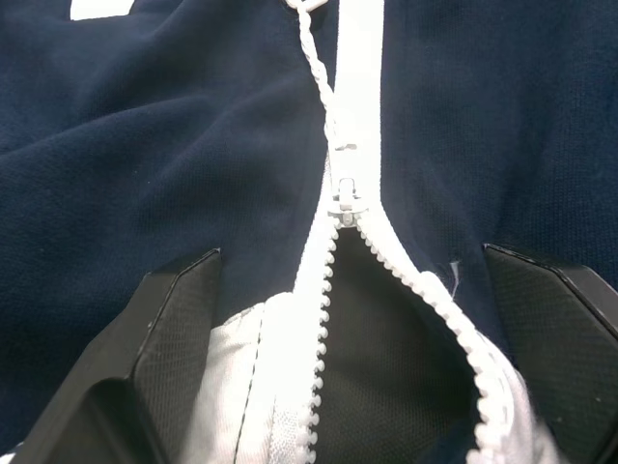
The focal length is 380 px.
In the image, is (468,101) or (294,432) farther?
(468,101)

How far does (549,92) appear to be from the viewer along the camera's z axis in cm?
10.8

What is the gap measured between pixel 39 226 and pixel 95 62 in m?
0.071

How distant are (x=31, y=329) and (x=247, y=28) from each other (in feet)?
0.367

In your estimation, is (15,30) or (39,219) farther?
(15,30)

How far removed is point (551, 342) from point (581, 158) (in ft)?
0.168

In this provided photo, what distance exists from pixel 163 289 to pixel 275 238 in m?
0.035

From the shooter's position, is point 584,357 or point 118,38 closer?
point 584,357

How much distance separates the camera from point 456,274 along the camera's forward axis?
0.304 ft

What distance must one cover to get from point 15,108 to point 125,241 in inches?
2.90

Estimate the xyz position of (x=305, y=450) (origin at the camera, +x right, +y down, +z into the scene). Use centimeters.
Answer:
(-0.1, 4.2, 7.2)

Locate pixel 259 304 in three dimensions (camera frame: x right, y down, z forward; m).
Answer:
(-0.012, 0.017, 0.091)

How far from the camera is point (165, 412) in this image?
65mm

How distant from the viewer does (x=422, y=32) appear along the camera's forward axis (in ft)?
0.400

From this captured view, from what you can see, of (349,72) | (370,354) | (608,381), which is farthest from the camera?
(349,72)

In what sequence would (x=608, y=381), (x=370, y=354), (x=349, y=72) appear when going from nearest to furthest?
(x=608, y=381)
(x=370, y=354)
(x=349, y=72)

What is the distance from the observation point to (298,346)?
82 mm

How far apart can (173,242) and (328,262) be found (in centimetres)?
4.1

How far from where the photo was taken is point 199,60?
127 millimetres

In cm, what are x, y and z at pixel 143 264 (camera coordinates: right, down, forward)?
(-4.2, 0.8, 9.5)

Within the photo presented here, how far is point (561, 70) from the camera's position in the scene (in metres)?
0.109

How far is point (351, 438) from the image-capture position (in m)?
0.080

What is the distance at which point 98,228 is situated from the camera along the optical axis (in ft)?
0.315
